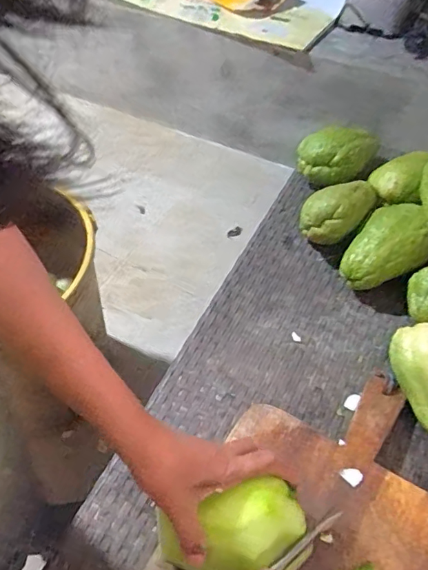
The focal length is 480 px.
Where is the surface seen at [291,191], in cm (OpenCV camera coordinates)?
(12.3, -14.9, 79.4)

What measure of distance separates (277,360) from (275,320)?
57 mm

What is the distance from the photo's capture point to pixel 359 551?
454mm

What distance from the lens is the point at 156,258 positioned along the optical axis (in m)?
1.632

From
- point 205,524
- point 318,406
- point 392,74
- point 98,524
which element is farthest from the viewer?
point 392,74

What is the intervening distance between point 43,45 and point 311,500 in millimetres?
2104

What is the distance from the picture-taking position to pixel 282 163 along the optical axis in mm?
1870

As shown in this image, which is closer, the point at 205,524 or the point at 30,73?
the point at 205,524

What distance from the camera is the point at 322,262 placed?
70.1 centimetres

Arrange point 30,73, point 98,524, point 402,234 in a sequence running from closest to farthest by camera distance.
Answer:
point 98,524
point 402,234
point 30,73

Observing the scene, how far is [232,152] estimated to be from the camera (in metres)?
1.945

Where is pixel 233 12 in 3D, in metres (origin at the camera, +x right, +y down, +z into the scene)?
(0.061, -0.921, 1.664)

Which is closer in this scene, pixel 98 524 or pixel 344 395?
pixel 98 524

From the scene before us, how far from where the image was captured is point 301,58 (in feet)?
5.187

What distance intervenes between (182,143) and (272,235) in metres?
1.341

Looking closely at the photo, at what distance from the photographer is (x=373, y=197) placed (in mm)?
700

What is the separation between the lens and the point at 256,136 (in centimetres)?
187.4

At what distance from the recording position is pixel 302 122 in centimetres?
174.7

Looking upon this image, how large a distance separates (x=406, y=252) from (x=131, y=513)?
1.481ft

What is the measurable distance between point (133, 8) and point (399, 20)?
95.1cm

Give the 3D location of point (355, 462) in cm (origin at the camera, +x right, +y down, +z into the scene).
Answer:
(14.2, 18.0, 50.4)

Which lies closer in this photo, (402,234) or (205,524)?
(205,524)

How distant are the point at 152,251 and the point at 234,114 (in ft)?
2.092
